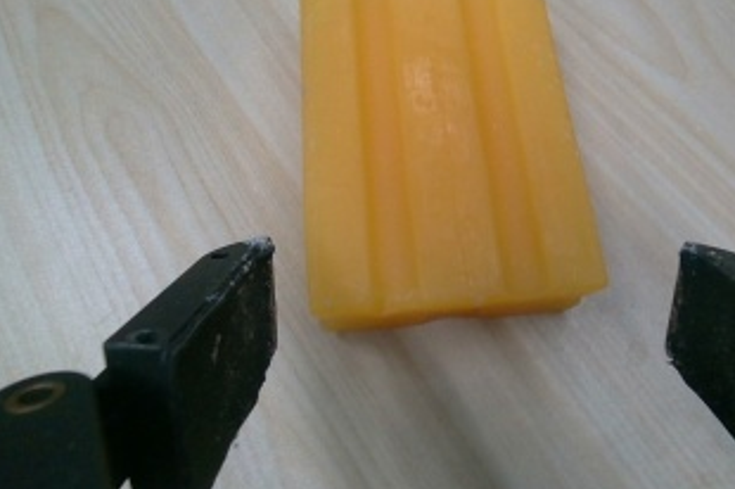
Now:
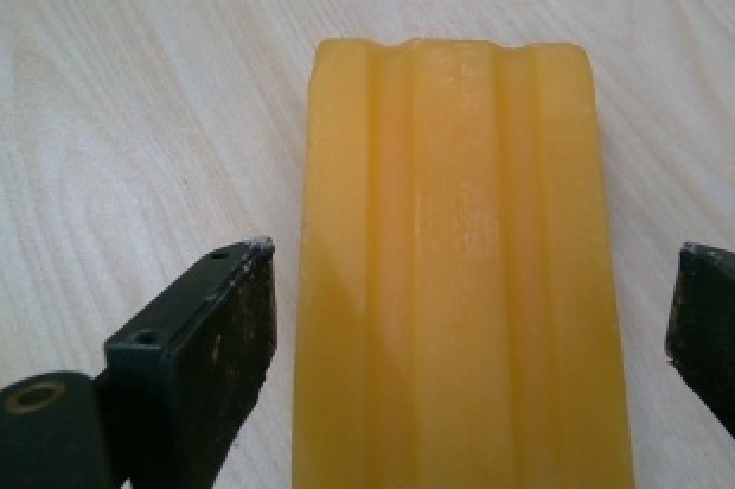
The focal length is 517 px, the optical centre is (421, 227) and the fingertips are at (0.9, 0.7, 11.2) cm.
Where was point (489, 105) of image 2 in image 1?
[456, 15]
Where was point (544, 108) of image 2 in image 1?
[502, 14]
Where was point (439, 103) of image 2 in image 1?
[414, 15]
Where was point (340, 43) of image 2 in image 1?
out of view
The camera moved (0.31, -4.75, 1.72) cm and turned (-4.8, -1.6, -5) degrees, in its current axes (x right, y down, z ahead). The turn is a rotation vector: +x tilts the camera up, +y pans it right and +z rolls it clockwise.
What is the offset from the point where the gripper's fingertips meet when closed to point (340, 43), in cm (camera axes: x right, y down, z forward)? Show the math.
Same point in image 1: out of view, so can't triangulate
Depth ≈ 12.8 cm
Right of the camera = (x - centre x) × depth / focal length = (340 - 421) × 12.8 / 517 = -2.0 cm
Down from the camera = (y - centre y) × depth / focal length = (43 - 227) × 12.8 / 517 = -4.6 cm
Offset = (right, down, depth) - fingertips = (-2.0, -4.6, 12.8) - (0.9, 0.7, 11.2) = (-2.9, -5.3, 1.6) cm
Between the fingers? no
